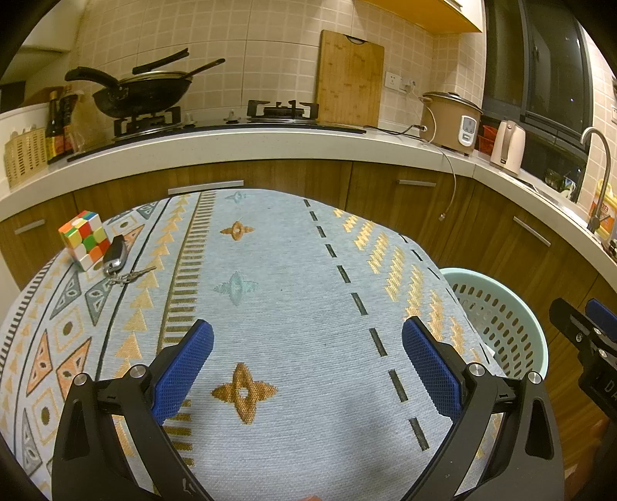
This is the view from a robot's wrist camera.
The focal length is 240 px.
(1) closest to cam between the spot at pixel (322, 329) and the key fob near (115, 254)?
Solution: The closer one is the spot at pixel (322, 329).
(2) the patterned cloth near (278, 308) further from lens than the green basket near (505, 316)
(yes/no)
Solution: no
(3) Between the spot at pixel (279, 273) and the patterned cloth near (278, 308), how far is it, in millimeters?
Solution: Looks like 46 millimeters.
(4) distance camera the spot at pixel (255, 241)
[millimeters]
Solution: It's roughly 273 millimeters from the lens.
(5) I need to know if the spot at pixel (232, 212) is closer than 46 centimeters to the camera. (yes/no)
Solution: yes
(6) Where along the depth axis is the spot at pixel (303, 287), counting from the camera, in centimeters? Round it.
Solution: Roughly 22 centimeters.
